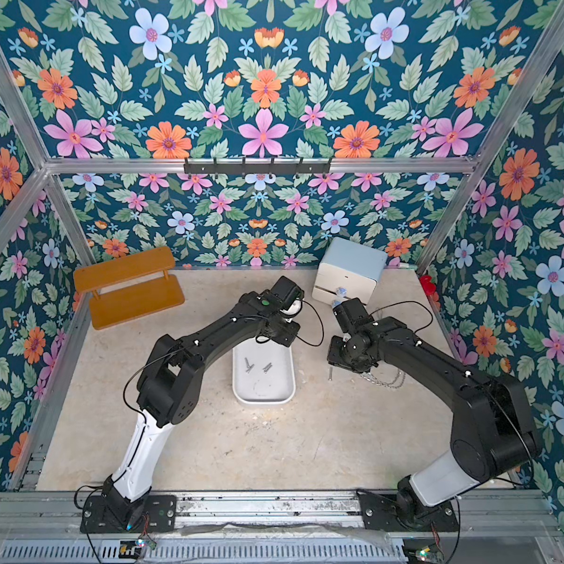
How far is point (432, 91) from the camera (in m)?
0.820
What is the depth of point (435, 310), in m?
1.163
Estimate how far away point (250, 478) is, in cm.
80.2
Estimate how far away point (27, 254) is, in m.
0.919
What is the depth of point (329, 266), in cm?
102.2
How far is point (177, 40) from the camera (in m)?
0.738
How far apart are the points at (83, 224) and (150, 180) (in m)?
0.295
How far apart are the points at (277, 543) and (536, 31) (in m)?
1.210
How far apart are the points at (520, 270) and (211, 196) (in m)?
0.831
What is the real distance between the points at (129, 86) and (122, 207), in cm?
35.9
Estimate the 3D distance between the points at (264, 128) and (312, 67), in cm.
17.1
